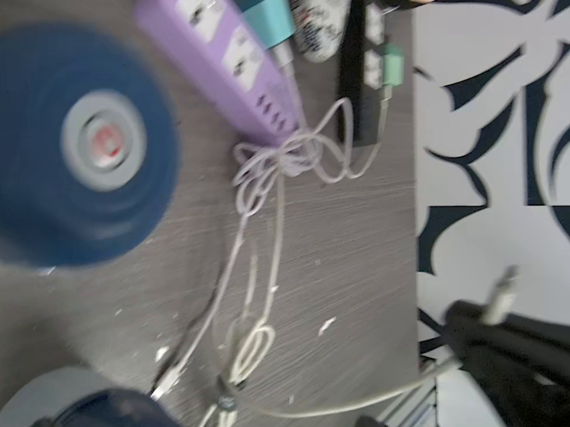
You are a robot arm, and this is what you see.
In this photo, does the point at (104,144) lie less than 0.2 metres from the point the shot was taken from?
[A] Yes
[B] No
A
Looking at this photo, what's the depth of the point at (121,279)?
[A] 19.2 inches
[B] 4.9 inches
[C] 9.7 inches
C
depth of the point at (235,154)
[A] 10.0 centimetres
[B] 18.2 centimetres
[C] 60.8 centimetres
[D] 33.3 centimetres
D
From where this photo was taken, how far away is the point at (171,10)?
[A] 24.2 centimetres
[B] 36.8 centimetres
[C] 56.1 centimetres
A
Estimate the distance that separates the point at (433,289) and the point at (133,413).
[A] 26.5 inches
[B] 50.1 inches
A
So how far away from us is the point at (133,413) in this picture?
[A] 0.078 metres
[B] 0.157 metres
B
